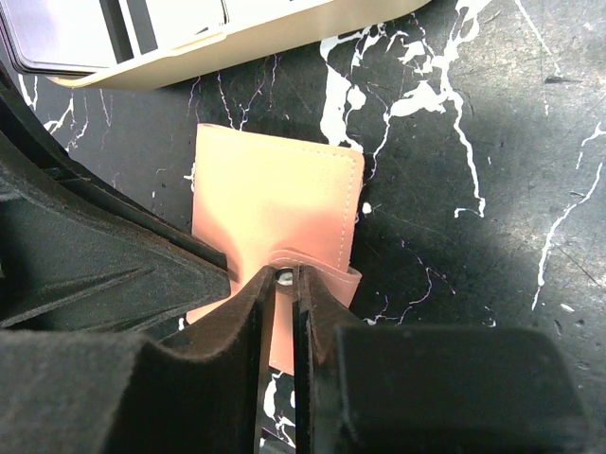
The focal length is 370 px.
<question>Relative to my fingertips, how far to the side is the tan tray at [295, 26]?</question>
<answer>0.6 centimetres to the right</answer>
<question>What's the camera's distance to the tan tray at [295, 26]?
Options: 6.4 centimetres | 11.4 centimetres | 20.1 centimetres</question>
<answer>11.4 centimetres</answer>
